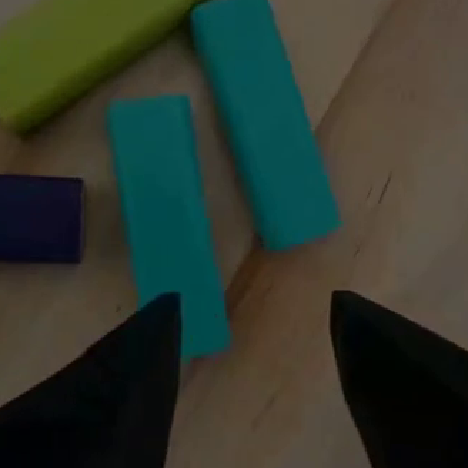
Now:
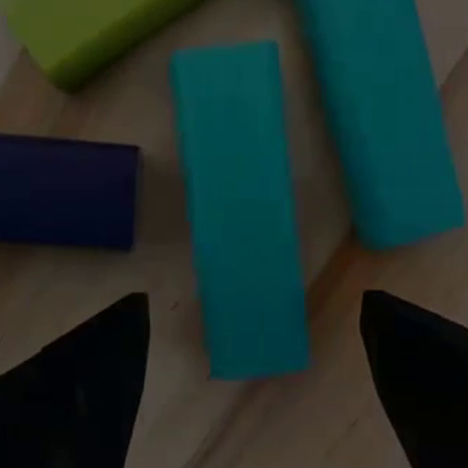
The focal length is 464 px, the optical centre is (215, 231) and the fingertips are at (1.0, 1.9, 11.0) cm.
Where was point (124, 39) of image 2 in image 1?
[67, 96]
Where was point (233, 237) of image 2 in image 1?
[160, 247]
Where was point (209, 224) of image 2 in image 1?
[140, 238]
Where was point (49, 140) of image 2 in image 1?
[8, 177]
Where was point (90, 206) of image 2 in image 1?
[44, 228]
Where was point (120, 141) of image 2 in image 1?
[66, 176]
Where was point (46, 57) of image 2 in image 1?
[5, 109]
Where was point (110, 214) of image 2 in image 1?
[60, 234]
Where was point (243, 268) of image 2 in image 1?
[169, 271]
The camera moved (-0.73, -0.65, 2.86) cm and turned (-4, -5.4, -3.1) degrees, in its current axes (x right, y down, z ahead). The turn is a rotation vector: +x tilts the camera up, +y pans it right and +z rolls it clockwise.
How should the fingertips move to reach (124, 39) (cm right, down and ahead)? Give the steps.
Match in image 1: (67, 96)
Lens distortion: small
With the camera's turn undone = (67, 96) rotated by (4, 5.4, 3.1) degrees = (119, 57)
Parallax in y = 57 - 39 = 18 px
Pixels from centre = 57 - 231 = -174 px
Depth = (focal length * move down - pixels from centre * move ahead) / parallax = (464 * (-0.65) - (-174) * 2.86) / 18 = (-301.6 - (-497.64)) / 18 = 196.04 / 18 = 10.9 cm
Right of the camera = (x - centre x) * depth / focal length = (124 - 215) * 10.9 / 464 = -2.1 cm
Down from the camera = (y - centre y) * depth / focal length = (39 - 231) * 10.9 / 464 = -4.5 cm
Offset = (right, down, depth) - fingertips = (-2.1, -4.5, 10.9) - (1.0, 1.9, 11.0) = (-3.1, -6.4, -0.1) cm
If I closed now, would that point be between the fingertips? no
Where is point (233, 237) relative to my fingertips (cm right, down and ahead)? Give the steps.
Match in image 1: (160, 247)
Lens distortion: small
With the camera's turn undone = (160, 247) rotated by (4, 5.4, 3.1) degrees = (204, 213)
Parallax in x = 204 - 233 = -29 px
Pixels from centre = 204 - 215 = -11 px
Depth = (focal length * move right - pixels from centre * move ahead) / parallax = (464 * (-0.73) - (-11) * 2.86) / (-29) = (-338.72 - (-31.46)) / (-29) = -307.26 / (-29) = 10.6 cm
Right of the camera = (x - centre x) * depth / focal length = (233 - 215) * 10.6 / 464 = 0.4 cm
Down from the camera = (y - centre y) * depth / focal length = (237 - 231) * 10.6 / 464 = 0.1 cm
Offset = (right, down, depth) - fingertips = (0.4, 0.1, 10.6) - (1.0, 1.9, 11.0) = (-0.6, -1.8, -0.4) cm
If I closed now, would that point be between the fingertips? maybe
